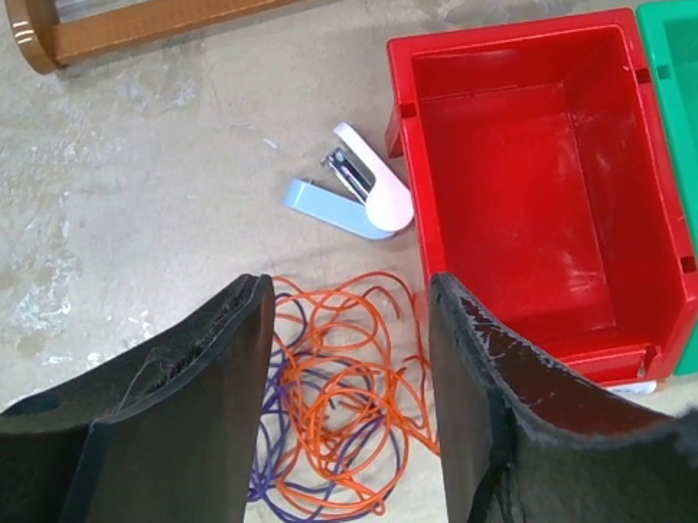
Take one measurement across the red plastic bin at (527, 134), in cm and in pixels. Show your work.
Real span ≈ 11.8 cm
Opposite edges: (420, 235), (670, 174)
Apparent span = √((670 - 420)² + (235 - 174)²) = 257 px
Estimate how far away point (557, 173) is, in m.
0.36
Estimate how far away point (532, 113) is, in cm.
36.1
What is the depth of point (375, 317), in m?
0.34
